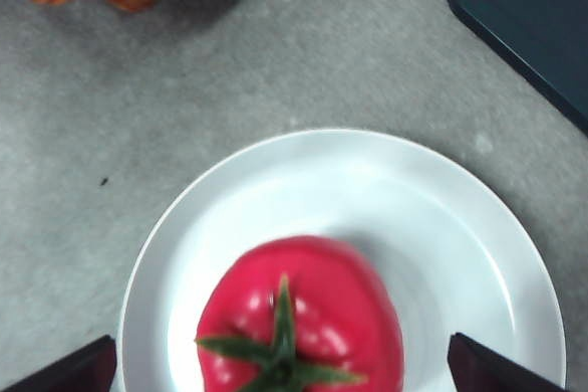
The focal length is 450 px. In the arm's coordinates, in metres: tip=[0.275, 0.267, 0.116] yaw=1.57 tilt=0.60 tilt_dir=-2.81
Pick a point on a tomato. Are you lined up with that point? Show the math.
Tomato: at (301, 352)
Spot straight below the gripper: (296, 346)
Gap right in the image ≈ 0.001 m
Gap up in the image ≈ -0.002 m
Image right, in the arm's axes = (cos(yaw), sin(yaw)) = (cos(1.57), sin(1.57)) = (0.001, 1.000)
Image up, in the arm's axes = (-sin(yaw), cos(yaw)) = (-1.000, 0.001)
Move = gap right * image right + gap up * image up = 0.001 * (0.001, 1.000) + (-0.002) * (-1.000, 0.001) = (0.002, 0.001) m
Goal = tip + move = (0.275, 0.267) + (0.002, 0.001) = (0.277, 0.268) m
Length of the move = sqrt(0.002^2 + 0.001^2) = 0.002 m
Lined up (within 0.02 m)? 0.002 < 0.02, so yes
